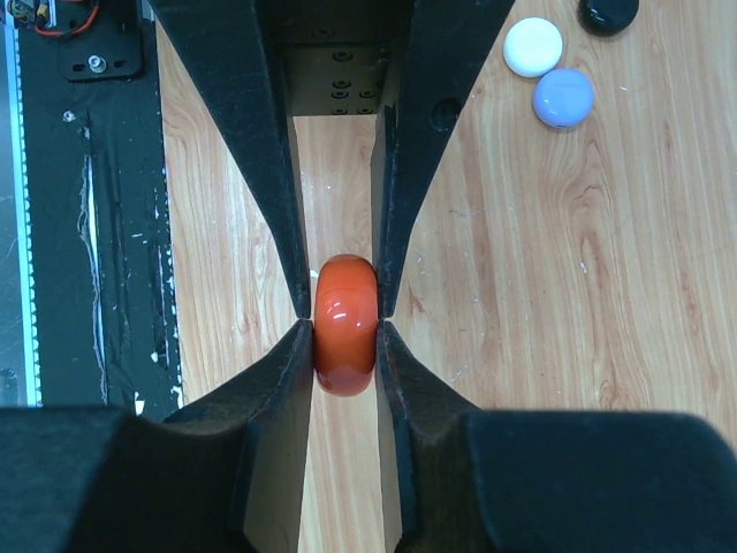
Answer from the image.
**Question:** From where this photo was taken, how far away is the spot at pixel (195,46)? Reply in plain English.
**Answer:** In this image, the depth of the spot at pixel (195,46) is roughly 4 in.

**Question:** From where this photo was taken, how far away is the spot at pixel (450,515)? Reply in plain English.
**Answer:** In this image, the depth of the spot at pixel (450,515) is roughly 2 in.

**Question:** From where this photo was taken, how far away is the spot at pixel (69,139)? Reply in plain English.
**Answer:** In this image, the depth of the spot at pixel (69,139) is roughly 15 in.

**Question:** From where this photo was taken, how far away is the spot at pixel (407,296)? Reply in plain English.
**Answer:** In this image, the depth of the spot at pixel (407,296) is roughly 15 in.

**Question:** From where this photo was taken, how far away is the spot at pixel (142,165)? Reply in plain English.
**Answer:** In this image, the depth of the spot at pixel (142,165) is roughly 15 in.

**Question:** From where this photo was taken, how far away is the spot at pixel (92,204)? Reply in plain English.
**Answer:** In this image, the depth of the spot at pixel (92,204) is roughly 15 in.

